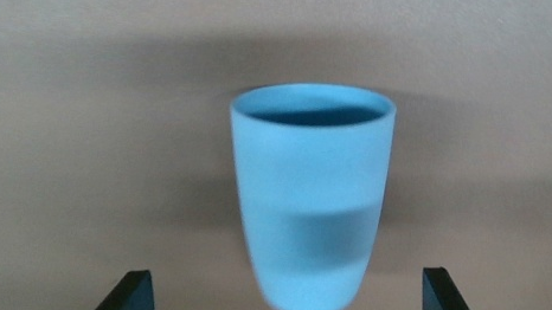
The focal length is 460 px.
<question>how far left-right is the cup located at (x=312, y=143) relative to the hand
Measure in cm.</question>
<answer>0.8 centimetres right or so.</answer>
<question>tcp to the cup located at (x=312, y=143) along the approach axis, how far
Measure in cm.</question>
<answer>It's 4.0 centimetres.</answer>
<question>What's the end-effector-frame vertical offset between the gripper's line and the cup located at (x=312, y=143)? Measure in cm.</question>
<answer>Just 4.2 centimetres up.</answer>
